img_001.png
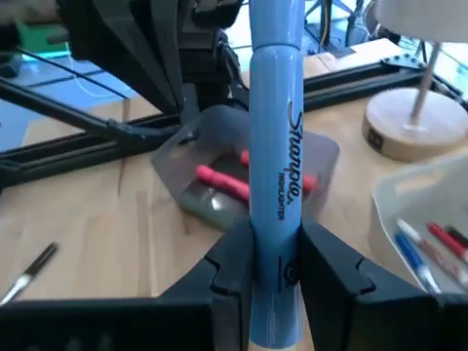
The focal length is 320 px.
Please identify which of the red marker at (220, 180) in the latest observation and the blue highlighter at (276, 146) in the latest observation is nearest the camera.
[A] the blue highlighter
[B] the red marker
A
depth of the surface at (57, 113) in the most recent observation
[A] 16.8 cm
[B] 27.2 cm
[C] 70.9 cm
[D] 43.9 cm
D
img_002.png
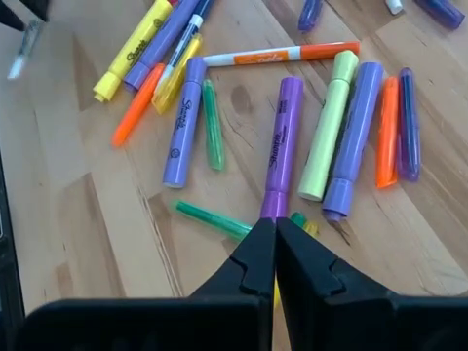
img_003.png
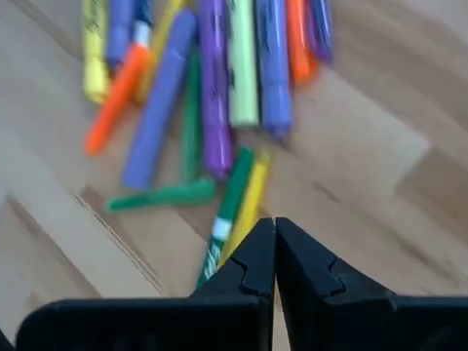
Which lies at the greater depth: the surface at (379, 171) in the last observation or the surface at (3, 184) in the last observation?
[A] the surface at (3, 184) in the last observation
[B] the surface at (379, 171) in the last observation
A
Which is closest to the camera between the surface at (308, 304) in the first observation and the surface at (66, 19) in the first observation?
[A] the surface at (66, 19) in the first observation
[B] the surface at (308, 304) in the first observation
B
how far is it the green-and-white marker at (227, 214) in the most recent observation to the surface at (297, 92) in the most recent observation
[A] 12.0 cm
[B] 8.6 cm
B
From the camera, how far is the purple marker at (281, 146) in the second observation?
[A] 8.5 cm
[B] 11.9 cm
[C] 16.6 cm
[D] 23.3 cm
D
